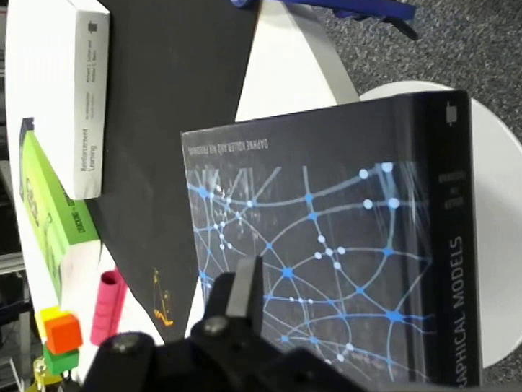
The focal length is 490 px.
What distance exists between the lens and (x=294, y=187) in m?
0.269

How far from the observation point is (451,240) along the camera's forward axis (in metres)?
0.215

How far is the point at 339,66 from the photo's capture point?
31.8cm

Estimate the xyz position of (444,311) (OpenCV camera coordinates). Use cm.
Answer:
(8.3, 5.2, 21.4)

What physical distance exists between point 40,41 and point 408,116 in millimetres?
595

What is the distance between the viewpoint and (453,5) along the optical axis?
997mm

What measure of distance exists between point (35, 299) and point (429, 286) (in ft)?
3.830

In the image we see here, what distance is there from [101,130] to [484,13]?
762 millimetres

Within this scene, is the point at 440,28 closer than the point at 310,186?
No

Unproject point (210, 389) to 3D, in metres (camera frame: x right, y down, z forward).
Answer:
(-0.011, 0.044, 0.111)

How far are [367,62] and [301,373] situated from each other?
47.13 inches

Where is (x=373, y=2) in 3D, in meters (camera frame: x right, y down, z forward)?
(0.074, -0.127, 0.324)

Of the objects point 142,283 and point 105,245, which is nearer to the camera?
point 142,283

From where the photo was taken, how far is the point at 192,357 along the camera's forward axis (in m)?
0.112

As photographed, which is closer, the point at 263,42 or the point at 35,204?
the point at 263,42

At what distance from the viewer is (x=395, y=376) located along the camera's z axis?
0.227 m

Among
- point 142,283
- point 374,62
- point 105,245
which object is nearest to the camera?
point 142,283

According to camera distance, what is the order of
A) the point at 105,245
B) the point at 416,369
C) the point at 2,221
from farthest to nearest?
the point at 2,221, the point at 105,245, the point at 416,369

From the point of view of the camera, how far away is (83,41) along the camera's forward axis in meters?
0.551

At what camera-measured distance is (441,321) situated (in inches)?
8.40

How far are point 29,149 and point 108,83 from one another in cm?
26.9

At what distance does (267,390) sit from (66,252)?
2.162 feet

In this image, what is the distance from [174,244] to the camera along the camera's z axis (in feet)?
1.692
